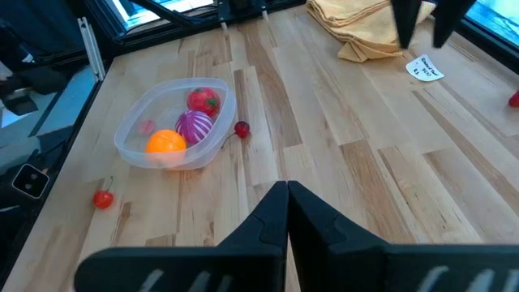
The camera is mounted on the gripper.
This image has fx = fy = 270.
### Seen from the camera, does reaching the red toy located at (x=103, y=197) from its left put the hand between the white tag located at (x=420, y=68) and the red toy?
no

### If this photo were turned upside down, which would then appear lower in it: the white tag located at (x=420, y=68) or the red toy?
the white tag

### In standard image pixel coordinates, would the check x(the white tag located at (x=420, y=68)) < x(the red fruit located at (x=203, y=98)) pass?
no

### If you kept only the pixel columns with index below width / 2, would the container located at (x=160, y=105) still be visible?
yes

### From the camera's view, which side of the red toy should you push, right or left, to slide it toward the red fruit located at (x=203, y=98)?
left

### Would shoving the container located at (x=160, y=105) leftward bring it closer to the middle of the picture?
no

